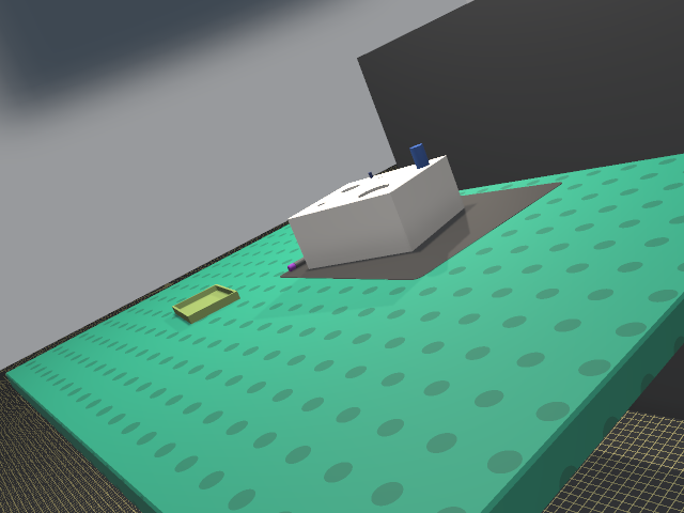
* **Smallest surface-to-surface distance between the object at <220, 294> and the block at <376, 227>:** 10.6 cm
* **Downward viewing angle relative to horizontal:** 13°
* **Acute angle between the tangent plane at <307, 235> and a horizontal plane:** 90°
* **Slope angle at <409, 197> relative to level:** 90°
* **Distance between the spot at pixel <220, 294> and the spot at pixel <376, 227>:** 29.7 cm
